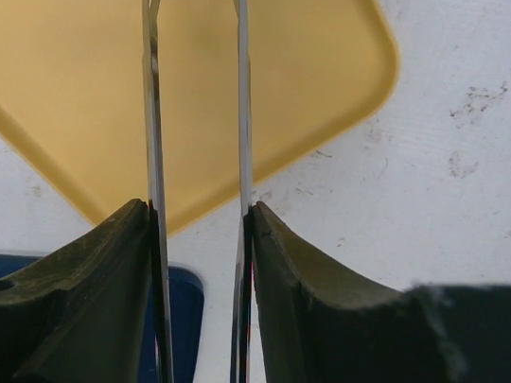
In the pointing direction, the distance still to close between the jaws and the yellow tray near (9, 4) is 126 millimeters.
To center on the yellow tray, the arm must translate left.
